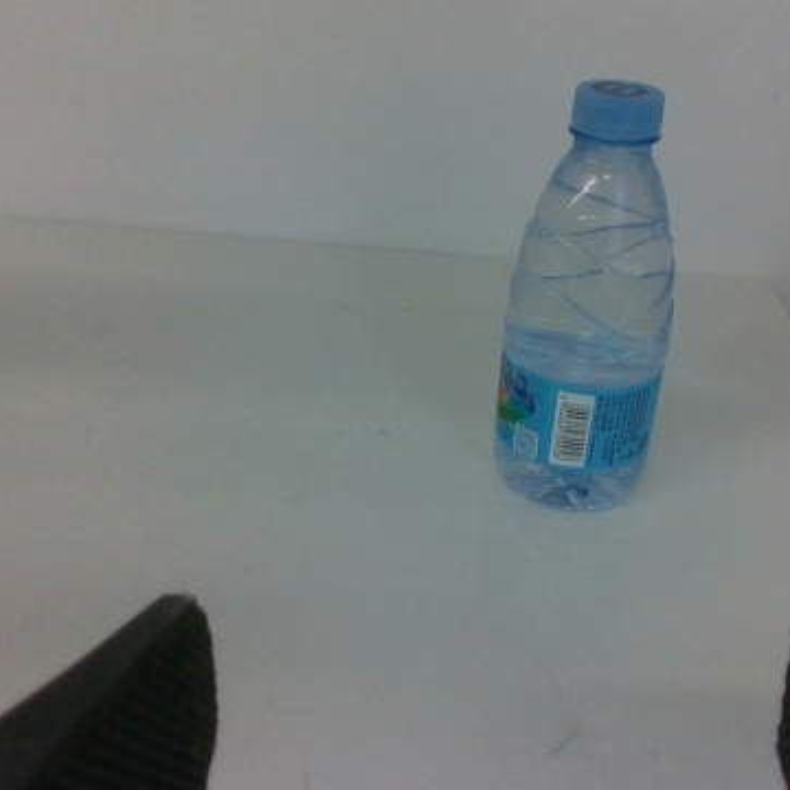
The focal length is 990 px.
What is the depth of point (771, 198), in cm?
62.5
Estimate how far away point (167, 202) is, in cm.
63.3
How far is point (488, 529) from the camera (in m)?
0.401
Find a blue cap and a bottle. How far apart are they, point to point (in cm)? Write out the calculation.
Blue cap: pixel (617, 108), depth ≈ 34.9 cm
Bottle: pixel (589, 319), depth ≈ 37.3 cm
Gap in the image plane ≈ 7.2 cm
Depth gap = 37.3 - 34.9 = 2.4 cm
Straight-line distance = √(gap in the image plane² + depth gap²) = √(7.2² + 2.4²) = 7.6 cm
